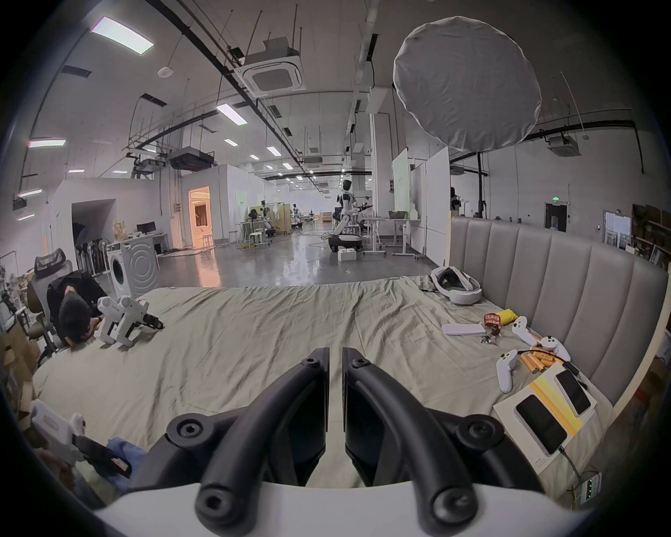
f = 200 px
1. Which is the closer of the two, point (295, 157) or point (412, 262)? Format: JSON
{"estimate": "point (412, 262)"}
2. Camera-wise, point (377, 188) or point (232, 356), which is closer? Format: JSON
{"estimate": "point (232, 356)"}
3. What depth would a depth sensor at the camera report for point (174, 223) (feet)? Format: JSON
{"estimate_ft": 18.2}
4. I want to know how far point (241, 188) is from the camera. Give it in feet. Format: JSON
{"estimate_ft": 21.9}
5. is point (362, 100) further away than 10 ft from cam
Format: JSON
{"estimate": true}
